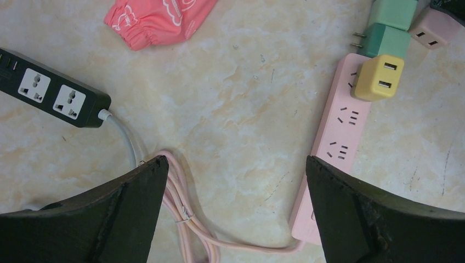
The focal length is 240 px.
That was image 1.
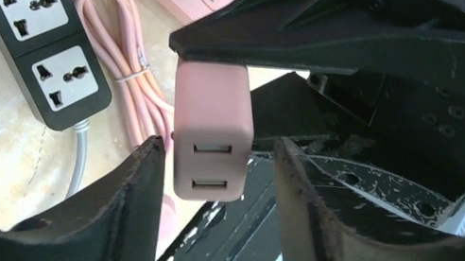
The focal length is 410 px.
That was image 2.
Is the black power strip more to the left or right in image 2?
Left
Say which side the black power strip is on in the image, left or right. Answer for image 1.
Left
